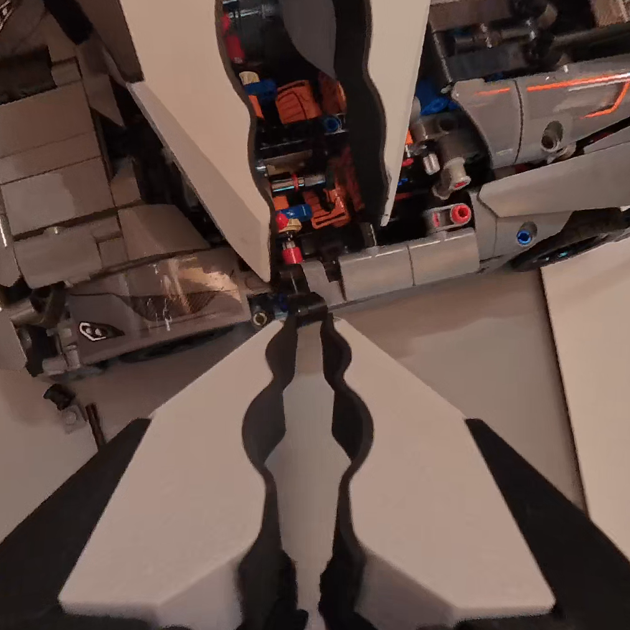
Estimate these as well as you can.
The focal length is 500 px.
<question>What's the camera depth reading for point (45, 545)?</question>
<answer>Looking through the camera, point (45, 545) is about 7 cm away.</answer>
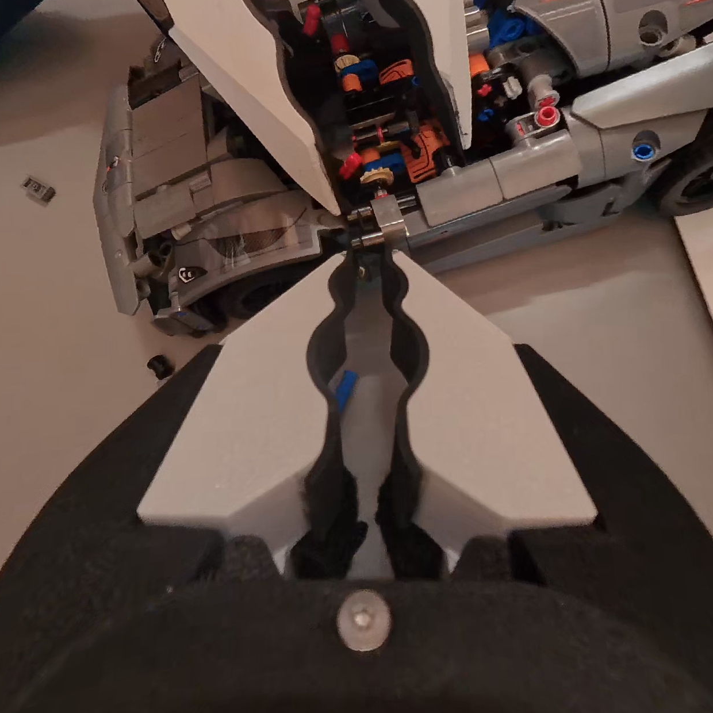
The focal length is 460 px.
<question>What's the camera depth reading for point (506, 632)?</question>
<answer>Looking through the camera, point (506, 632) is about 5 cm away.</answer>
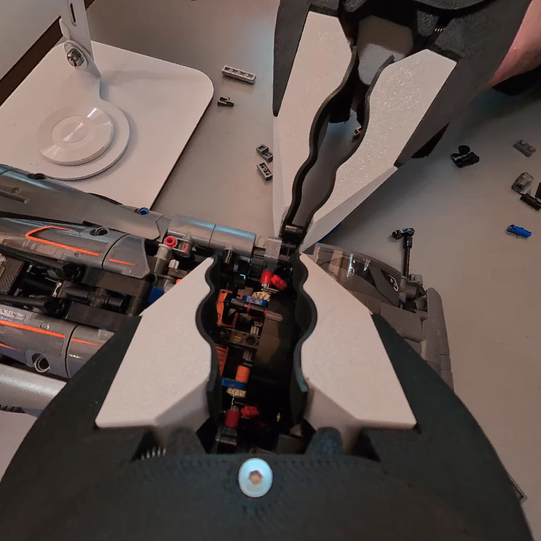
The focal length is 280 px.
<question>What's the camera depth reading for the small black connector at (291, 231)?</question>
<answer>Looking through the camera, the small black connector at (291, 231) is about 16 cm away.</answer>
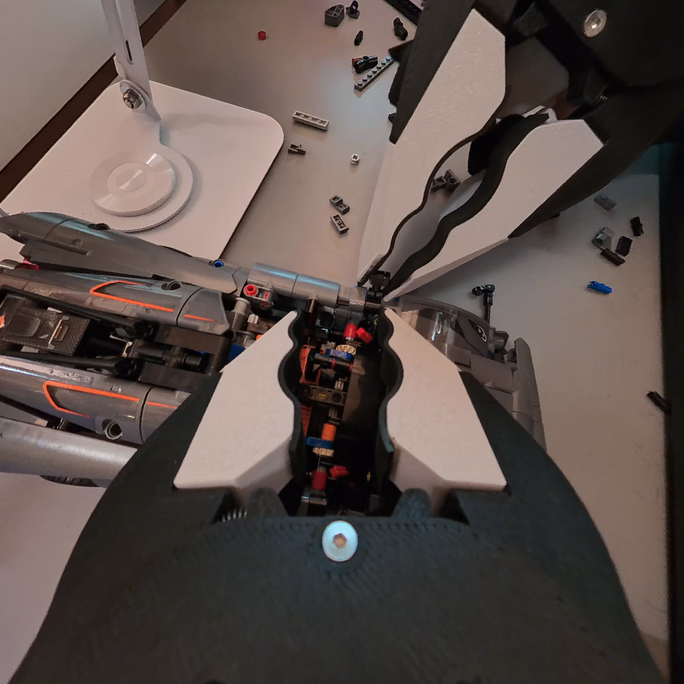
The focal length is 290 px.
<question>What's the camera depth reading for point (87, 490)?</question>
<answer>Looking through the camera, point (87, 490) is about 16 cm away.</answer>
